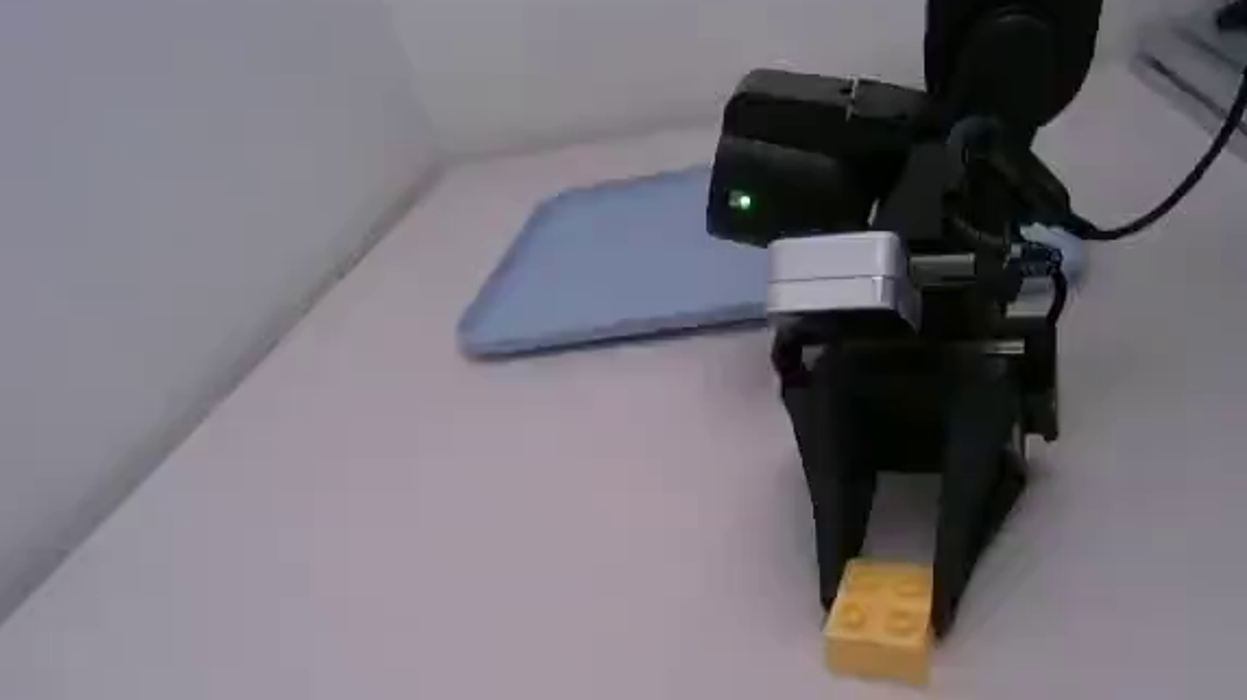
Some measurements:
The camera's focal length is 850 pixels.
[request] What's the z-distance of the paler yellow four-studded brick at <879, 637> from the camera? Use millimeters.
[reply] about 275 millimeters
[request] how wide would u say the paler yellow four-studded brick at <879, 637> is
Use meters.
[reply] about 0.033 meters
